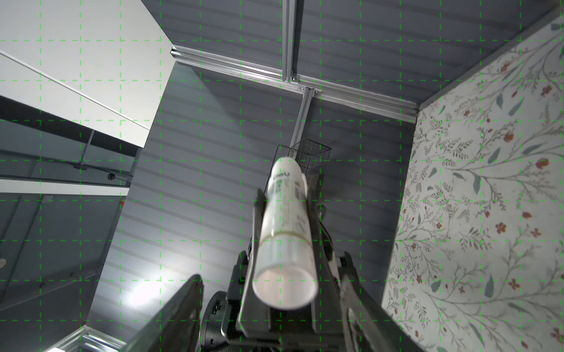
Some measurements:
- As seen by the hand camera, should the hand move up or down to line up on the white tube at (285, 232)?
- Move the hand up.
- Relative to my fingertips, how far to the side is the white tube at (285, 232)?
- Roughly 0.7 cm right for the white tube at (285, 232).
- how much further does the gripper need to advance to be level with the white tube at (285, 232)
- Something like 0.5 cm.
